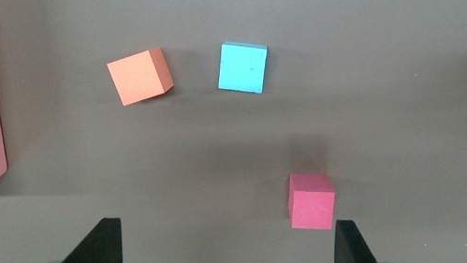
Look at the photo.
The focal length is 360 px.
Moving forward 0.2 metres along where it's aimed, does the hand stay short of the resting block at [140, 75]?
Yes.
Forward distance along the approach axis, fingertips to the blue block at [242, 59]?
32.0 centimetres.
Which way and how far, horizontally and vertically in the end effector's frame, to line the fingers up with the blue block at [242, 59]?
0.3 centimetres to the left / 7.6 centimetres up.
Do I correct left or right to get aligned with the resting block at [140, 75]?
Left.
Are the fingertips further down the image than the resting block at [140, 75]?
Yes.
